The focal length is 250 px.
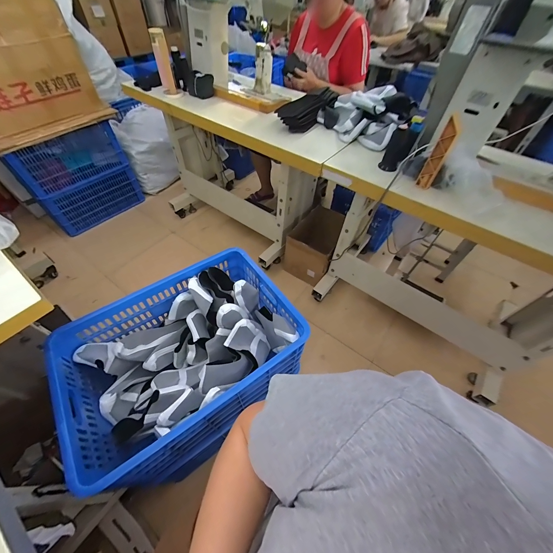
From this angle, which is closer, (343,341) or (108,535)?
(108,535)

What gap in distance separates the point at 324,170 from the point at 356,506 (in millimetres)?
866

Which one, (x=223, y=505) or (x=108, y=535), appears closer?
(x=223, y=505)

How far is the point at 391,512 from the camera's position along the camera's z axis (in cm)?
14.4

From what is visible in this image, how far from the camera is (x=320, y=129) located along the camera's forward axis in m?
1.006

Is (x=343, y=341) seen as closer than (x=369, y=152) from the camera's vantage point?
No

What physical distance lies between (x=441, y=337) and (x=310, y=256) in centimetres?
73.3

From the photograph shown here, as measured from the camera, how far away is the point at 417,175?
769mm

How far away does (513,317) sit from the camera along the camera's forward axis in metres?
1.263

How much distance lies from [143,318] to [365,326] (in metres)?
1.101

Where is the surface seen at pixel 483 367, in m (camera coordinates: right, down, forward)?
(0.944, 0.417, 1.132)

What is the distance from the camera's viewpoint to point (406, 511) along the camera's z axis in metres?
0.141

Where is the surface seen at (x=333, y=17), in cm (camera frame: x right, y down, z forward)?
(26.8, -121.7, 116.6)

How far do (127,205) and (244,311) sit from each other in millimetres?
1555

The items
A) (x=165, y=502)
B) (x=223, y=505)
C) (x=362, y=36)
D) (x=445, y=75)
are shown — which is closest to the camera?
(x=223, y=505)

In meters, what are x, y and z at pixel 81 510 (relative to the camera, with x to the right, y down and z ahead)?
(-0.558, 0.670, 0.711)

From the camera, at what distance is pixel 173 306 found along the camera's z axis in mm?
805

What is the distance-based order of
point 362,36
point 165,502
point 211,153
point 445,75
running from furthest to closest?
point 211,153
point 362,36
point 165,502
point 445,75

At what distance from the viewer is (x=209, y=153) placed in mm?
1597

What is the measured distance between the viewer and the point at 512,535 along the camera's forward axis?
0.122 metres

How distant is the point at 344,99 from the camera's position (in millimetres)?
1026

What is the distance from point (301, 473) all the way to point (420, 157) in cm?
87.1

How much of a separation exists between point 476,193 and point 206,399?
949 millimetres
